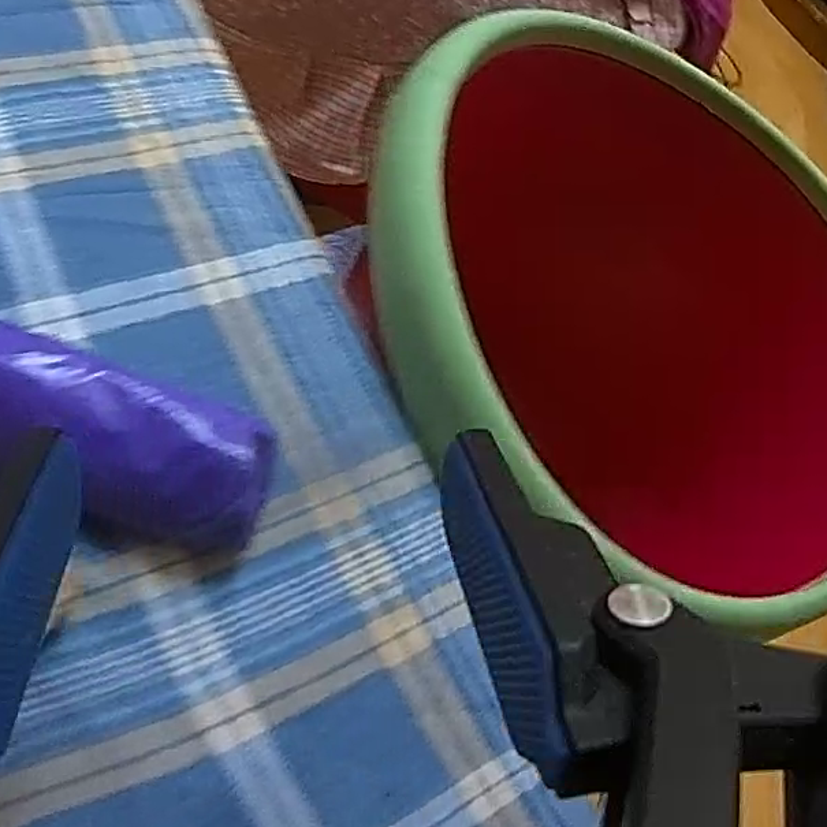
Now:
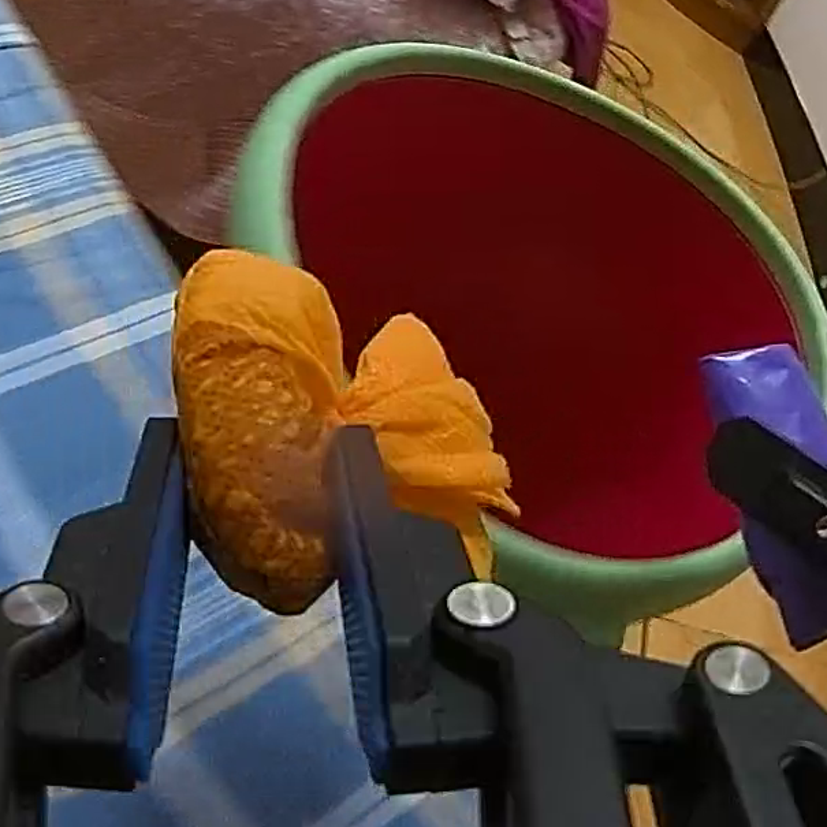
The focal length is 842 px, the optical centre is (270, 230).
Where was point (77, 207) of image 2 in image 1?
[209, 131]
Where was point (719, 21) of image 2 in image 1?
[814, 35]
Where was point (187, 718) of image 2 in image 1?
[270, 712]
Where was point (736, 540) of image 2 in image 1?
[823, 589]
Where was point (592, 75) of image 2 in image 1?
[704, 71]
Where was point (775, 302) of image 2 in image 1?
out of view
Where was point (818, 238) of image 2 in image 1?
out of view
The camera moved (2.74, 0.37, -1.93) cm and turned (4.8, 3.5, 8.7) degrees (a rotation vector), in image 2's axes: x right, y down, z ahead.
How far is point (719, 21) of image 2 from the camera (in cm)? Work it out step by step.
Match in image 1: (814, 35)
Lens distortion: too large to triangulate
Estimated depth ≈ 212.7 cm
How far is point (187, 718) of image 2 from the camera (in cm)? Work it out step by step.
Match in image 1: (270, 712)
Lens distortion: too large to triangulate
Estimated depth ≈ 17.5 cm
